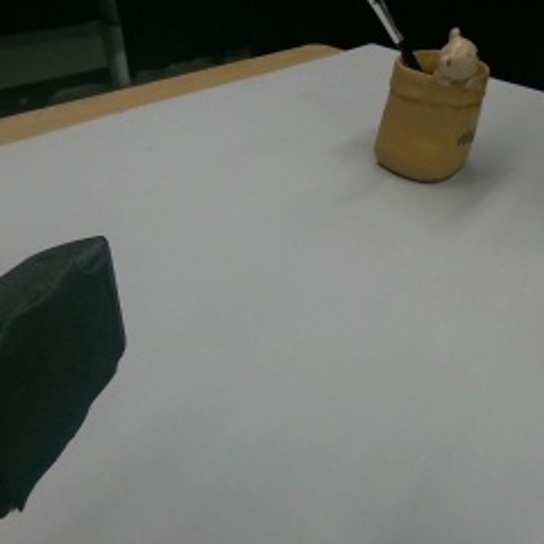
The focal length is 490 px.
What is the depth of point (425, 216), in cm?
34.7
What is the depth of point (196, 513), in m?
0.17
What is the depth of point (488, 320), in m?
0.27
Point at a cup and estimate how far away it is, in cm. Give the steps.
Position in the image: (429, 116)
Edges: (386, 106), (474, 127)
Span in pixels = sqrt((474 - 386)^2 + (127 - 106)^2) = 90 px
Physical span: about 6.8 cm
Distance = focal length * physical span / span in pixels = 490 * 6.8 / 90 = 37.0 cm
